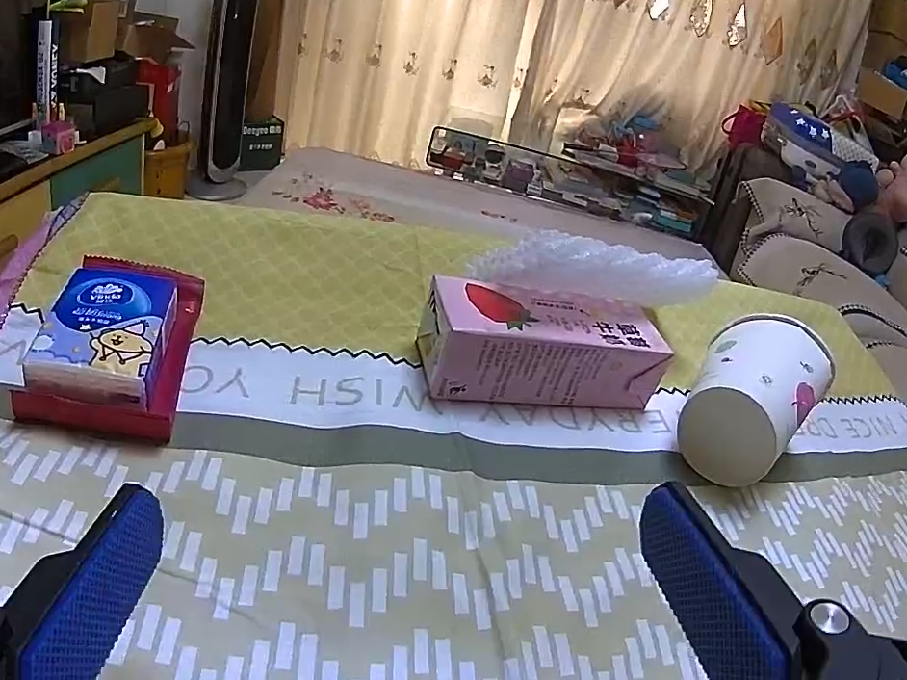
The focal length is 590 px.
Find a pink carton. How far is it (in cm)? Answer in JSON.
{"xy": [540, 342], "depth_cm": 25.2}
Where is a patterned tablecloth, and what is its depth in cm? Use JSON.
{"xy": [362, 660], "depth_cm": 15.8}
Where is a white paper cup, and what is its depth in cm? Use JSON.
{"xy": [752, 400], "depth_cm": 22.1}
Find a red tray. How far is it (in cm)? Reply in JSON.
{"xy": [180, 336], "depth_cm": 25.8}
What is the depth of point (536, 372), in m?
0.260
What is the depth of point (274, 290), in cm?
30.7
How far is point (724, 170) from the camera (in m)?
2.250
